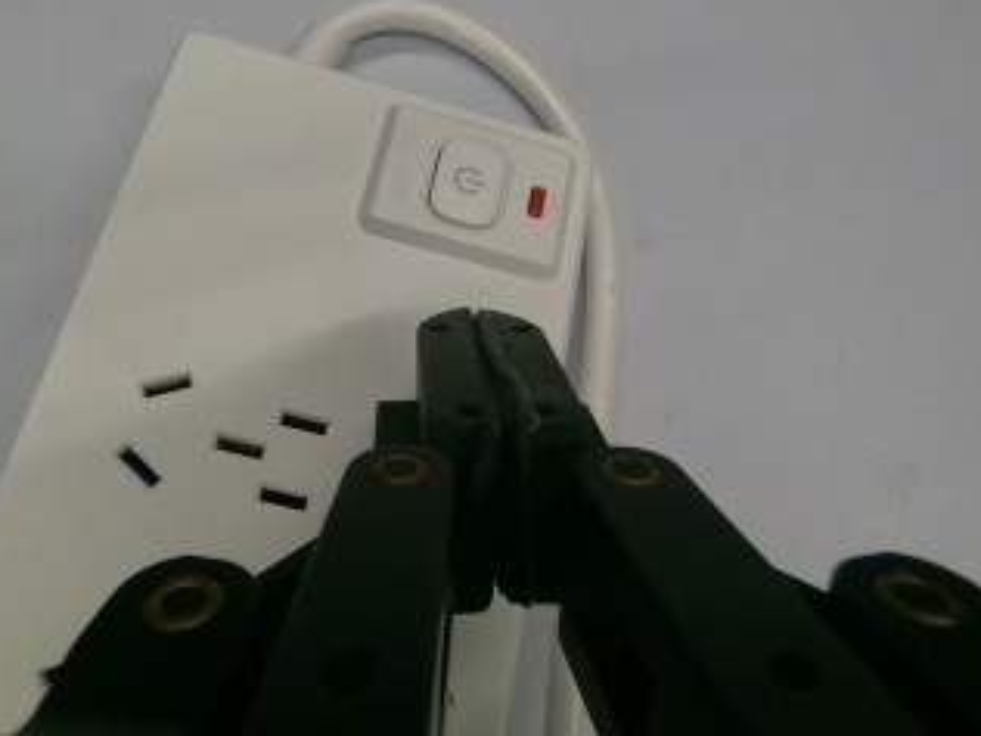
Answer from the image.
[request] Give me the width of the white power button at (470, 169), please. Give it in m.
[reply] around 0.012 meters
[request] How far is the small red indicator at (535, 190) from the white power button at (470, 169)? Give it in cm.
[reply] around 1.3 centimeters
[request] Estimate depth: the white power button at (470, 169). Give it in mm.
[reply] around 128 millimeters
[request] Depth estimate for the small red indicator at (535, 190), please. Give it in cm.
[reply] around 13.0 centimeters
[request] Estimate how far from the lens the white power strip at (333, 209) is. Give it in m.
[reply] around 0.124 meters
